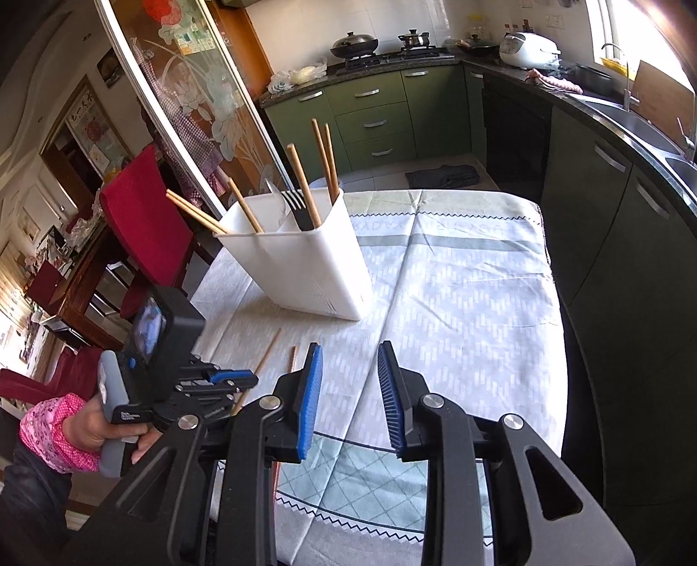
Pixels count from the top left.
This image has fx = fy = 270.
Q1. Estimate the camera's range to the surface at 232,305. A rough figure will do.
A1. 17in

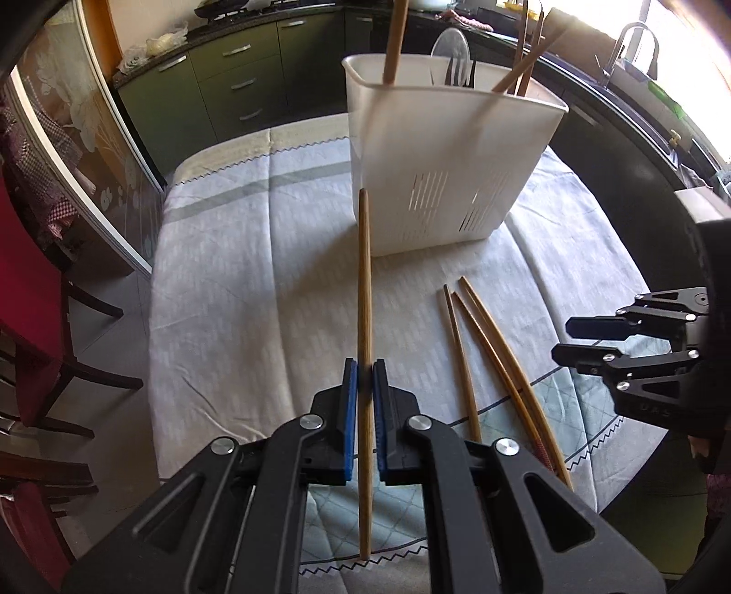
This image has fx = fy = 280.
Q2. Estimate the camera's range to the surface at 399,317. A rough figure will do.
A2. 9in

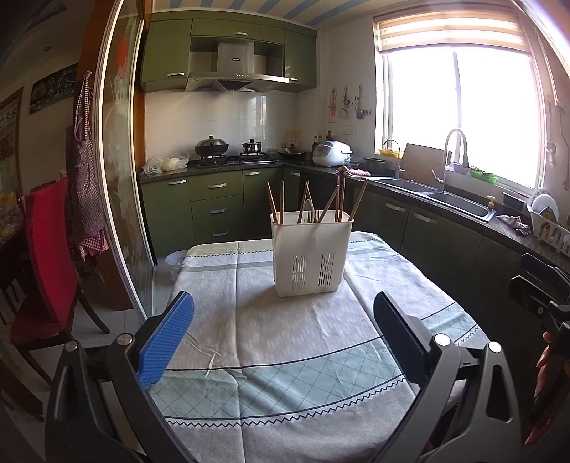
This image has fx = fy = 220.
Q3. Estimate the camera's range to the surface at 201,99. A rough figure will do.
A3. 72in

